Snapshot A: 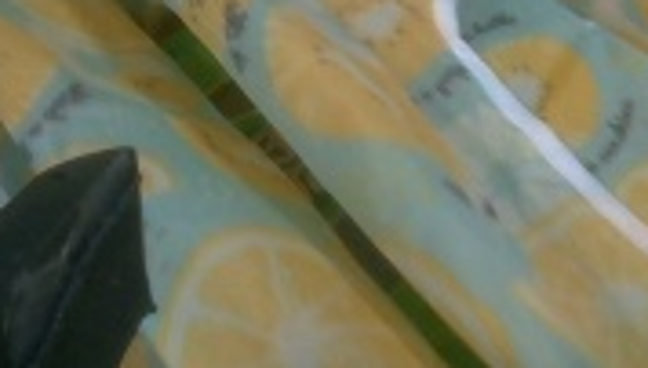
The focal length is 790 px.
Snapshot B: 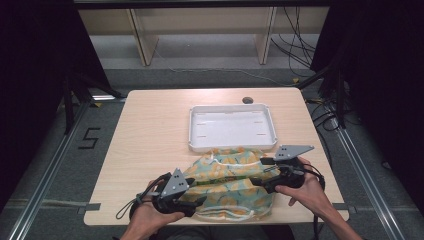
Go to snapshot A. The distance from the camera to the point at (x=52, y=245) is eight centimetres.
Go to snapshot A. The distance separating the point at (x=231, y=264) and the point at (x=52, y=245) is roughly eight centimetres.
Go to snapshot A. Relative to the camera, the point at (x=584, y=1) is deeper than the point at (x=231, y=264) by ten centimetres.
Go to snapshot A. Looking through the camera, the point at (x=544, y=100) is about twenty-three centimetres away.
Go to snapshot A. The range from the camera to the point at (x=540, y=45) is twenty-four centimetres.
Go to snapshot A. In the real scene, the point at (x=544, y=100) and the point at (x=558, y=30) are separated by three centimetres, point to point.
